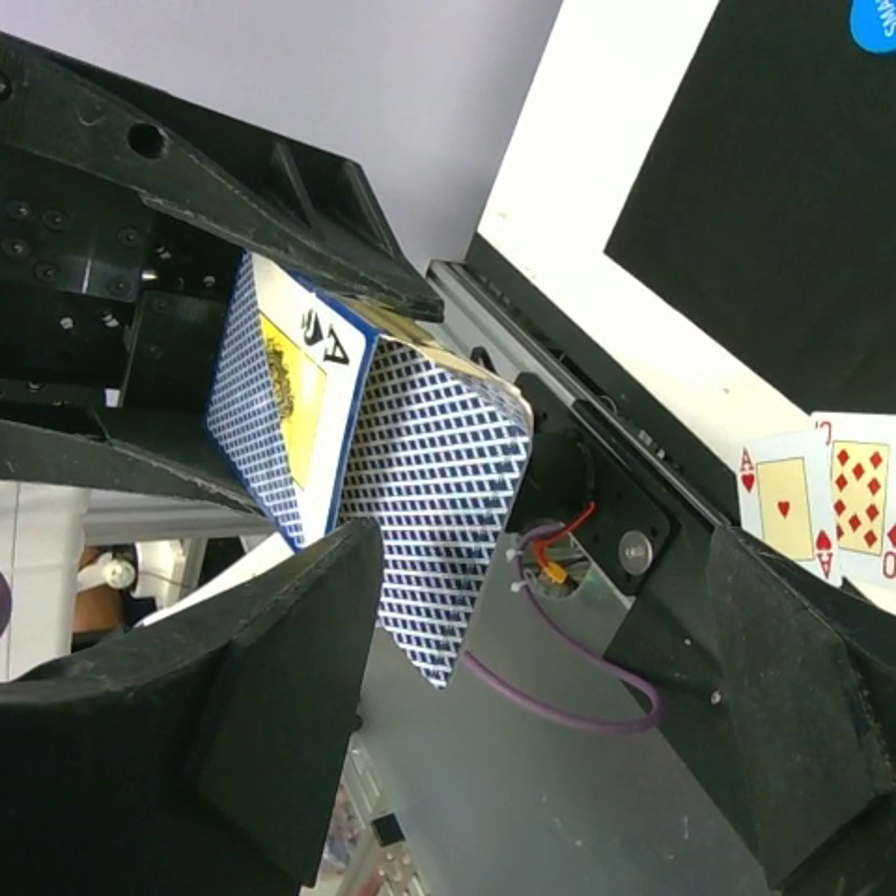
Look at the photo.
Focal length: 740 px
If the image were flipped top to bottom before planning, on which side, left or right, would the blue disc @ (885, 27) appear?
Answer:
Right.
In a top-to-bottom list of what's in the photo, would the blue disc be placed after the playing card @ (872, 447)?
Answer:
No.
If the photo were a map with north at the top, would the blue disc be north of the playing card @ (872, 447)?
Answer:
Yes.
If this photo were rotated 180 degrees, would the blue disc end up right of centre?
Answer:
No.
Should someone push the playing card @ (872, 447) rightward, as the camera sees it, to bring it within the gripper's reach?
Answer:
No.
